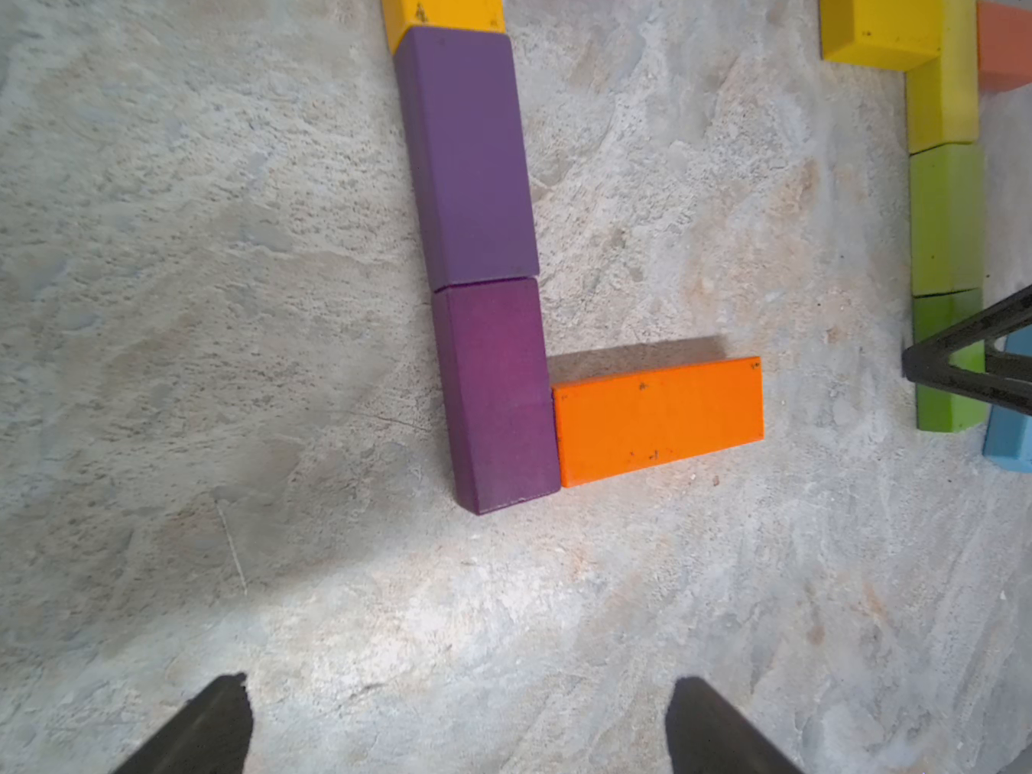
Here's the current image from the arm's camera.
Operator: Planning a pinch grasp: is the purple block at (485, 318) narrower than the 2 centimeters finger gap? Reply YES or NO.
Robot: NO
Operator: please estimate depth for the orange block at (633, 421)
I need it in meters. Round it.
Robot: The depth is 0.16 meters.
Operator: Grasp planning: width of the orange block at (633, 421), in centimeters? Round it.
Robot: 3 centimeters
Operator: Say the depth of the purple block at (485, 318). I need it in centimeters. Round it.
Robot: The depth is 14 centimeters.
